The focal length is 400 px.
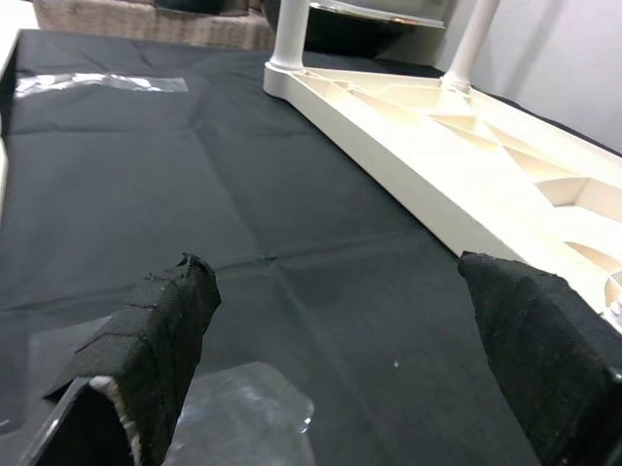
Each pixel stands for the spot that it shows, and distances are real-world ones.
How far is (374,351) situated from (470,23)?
0.615 meters

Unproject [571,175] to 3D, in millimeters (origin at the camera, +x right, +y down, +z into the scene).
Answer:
(255, -57, 391)

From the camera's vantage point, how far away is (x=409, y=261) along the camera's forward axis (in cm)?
27.0

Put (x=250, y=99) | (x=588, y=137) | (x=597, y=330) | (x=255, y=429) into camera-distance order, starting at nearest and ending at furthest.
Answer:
(x=597, y=330), (x=255, y=429), (x=250, y=99), (x=588, y=137)

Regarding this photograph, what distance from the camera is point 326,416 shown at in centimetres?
16.5

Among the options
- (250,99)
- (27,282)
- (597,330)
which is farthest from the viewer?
(250,99)

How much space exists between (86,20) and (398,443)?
1025 mm

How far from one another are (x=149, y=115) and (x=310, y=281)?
254mm

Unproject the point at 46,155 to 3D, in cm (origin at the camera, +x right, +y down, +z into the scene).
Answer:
(-19.2, -5.5, 28.1)

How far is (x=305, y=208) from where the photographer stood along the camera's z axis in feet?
0.979

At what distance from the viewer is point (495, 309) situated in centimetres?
8.9

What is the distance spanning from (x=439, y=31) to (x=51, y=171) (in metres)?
0.862

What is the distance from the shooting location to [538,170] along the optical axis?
0.407m

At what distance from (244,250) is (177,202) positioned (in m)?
0.065

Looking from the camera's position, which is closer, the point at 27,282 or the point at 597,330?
the point at 597,330

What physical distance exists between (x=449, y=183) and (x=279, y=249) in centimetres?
16.0

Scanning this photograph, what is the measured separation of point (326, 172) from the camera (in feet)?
1.171

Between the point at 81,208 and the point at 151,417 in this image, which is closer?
the point at 151,417

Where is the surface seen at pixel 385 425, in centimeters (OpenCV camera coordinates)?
(3.0, 8.3, 16.8)

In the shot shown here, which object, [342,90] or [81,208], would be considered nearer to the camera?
[81,208]

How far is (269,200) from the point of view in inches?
11.67

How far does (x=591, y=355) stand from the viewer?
0.061 m

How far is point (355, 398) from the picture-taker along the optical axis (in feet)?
0.575
